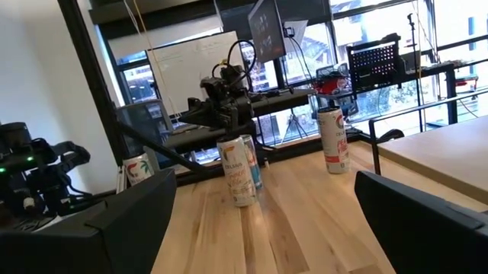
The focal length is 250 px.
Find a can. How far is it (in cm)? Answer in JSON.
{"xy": [329, 114], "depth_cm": 56.2}
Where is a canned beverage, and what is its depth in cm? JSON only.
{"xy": [248, 140], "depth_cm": 58.4}
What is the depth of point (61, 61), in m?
2.834
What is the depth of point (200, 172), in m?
0.796
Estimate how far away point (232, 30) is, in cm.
324.2
